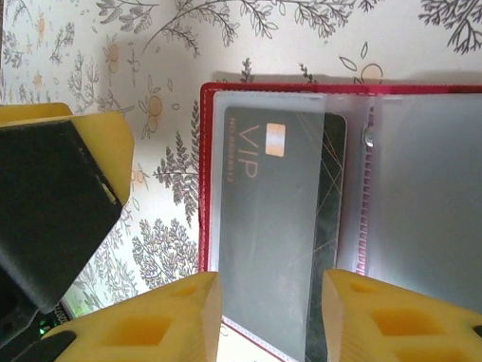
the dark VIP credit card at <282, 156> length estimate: 0.092 metres.
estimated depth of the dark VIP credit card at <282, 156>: 0.137 metres.
